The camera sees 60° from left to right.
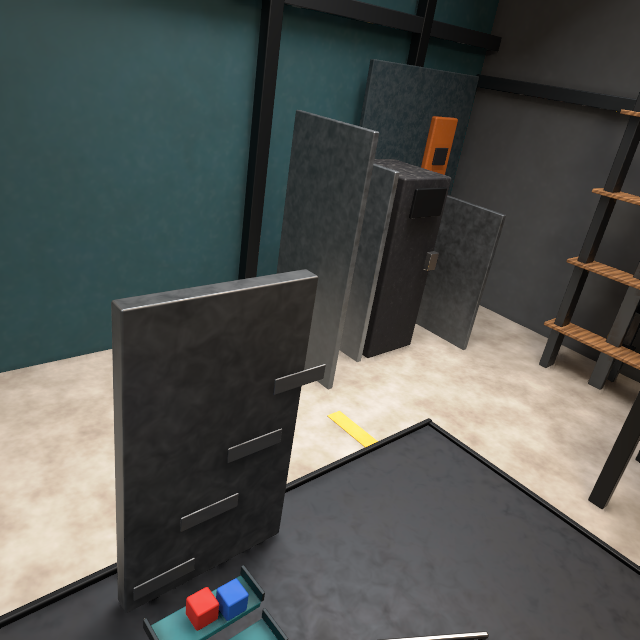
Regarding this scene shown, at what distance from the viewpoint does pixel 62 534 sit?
2693 mm

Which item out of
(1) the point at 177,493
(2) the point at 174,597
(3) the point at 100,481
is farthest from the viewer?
(3) the point at 100,481

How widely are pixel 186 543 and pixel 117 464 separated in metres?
0.380

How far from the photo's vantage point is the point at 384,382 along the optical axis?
14.484 ft

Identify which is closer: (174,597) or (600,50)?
(174,597)

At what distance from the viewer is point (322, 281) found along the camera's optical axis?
4.005 meters

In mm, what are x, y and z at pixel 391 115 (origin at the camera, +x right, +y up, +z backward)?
(637, 1823, -4899)

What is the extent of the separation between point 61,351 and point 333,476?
2.748m

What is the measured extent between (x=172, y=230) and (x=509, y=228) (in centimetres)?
350.8

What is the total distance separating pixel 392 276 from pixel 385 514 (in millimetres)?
2714

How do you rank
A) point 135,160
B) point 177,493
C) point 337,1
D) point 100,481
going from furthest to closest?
1. point 337,1
2. point 135,160
3. point 100,481
4. point 177,493

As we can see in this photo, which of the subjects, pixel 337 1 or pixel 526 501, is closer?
pixel 526 501

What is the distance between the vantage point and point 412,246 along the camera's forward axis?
4.444 m

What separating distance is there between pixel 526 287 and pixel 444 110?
1.985 metres

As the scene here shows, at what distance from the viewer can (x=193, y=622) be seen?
1.088m

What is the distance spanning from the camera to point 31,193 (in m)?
3.435

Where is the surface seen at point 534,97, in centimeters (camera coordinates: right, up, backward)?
(207.7, 215.4, -532.1)

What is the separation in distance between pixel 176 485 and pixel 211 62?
3.298 m

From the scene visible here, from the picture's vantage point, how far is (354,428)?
12.450 ft

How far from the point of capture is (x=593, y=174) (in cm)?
503.8

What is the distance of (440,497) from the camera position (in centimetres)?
208.1

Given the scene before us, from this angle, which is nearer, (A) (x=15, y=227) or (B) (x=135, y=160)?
(A) (x=15, y=227)

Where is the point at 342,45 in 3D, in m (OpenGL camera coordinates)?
(0.182, 2.225, -4.456)
